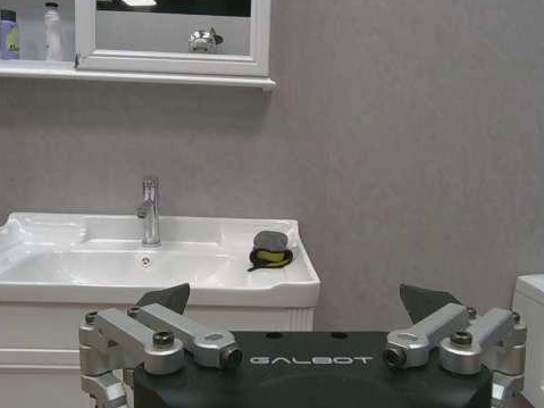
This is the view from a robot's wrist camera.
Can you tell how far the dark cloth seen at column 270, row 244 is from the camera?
110.6 cm

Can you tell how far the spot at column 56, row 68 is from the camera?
105.8 cm

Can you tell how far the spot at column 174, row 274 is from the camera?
112.9 cm

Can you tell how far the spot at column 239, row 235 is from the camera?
122.0 cm

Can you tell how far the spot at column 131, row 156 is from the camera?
120.5 cm

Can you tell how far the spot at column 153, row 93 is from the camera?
117.9 cm

